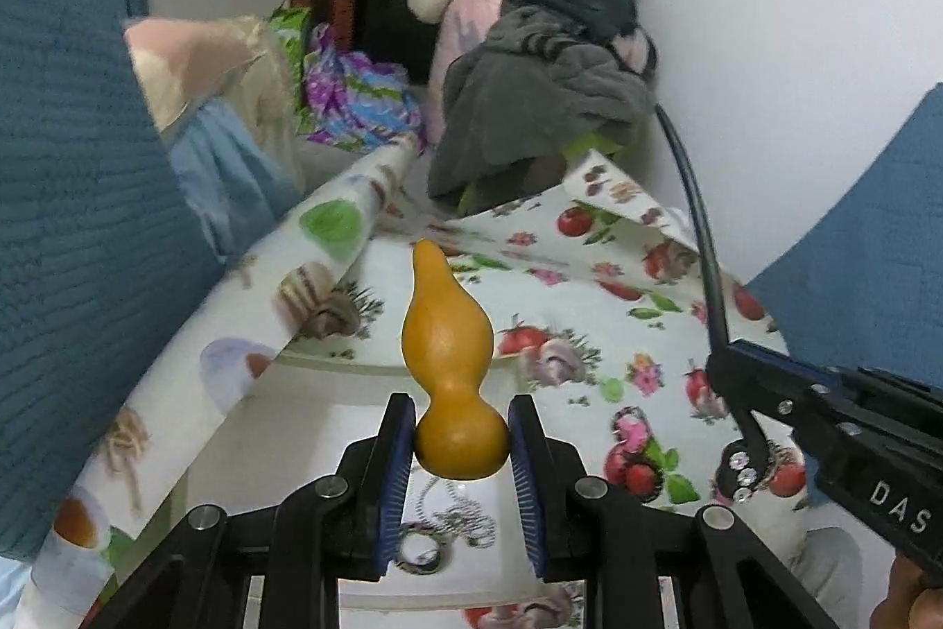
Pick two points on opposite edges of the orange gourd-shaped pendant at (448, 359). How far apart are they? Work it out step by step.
True size: about 2.7 cm
Edges: (405, 365), (493, 353)
Apparent size = sqrt((493 - 405)^2 + (365 - 353)^2) = 89 px
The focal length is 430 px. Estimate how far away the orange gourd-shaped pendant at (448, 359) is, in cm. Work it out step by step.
Depth = focal length * true size / apparent size = 430 * 2.7 / 89 = 13.0 cm
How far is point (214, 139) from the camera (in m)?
0.429
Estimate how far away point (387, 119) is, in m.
1.182
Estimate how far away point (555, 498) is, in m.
0.077
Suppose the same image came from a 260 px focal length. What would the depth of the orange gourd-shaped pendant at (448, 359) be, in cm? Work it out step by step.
Depth = focal length * true size / apparent size = 260 * 2.7 / 89 = 7.9 cm
